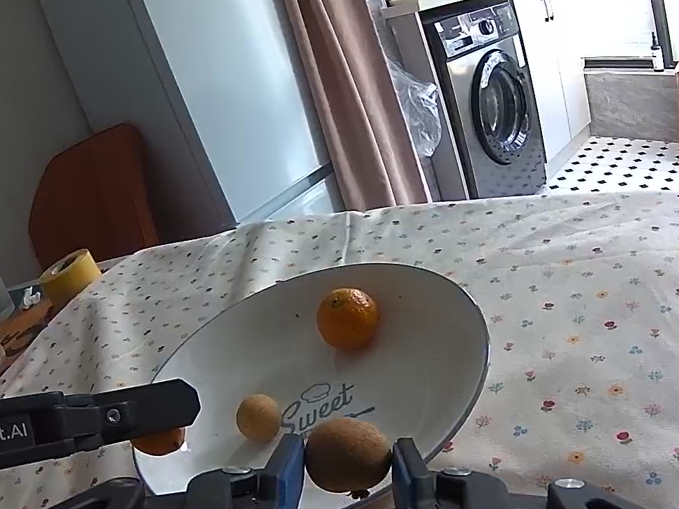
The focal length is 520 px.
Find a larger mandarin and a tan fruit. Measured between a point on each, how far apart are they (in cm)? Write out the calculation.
Larger mandarin: pixel (348, 317), depth ≈ 31.4 cm
Tan fruit: pixel (258, 417), depth ≈ 27.7 cm
Offset in the image plane ≈ 7.4 cm
Depth offset = 31.4 - 27.7 = 3.7 cm
Straight-line distance = sqrt(offset in the image plane^2 + depth offset^2) = sqrt(7.4^2 + 3.7^2) = 8.3 cm
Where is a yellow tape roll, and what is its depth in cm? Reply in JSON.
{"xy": [70, 276], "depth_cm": 57.4}
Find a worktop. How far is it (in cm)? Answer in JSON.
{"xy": [650, 366], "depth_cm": 24.4}
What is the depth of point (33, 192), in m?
1.206
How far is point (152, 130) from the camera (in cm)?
107.1
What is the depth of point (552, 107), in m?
2.031
